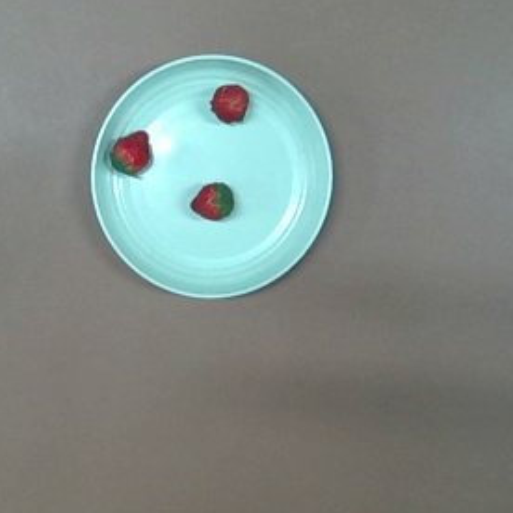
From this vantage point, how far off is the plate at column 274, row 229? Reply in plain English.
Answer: About 61.9 centimetres.
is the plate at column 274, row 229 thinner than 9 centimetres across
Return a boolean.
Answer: False
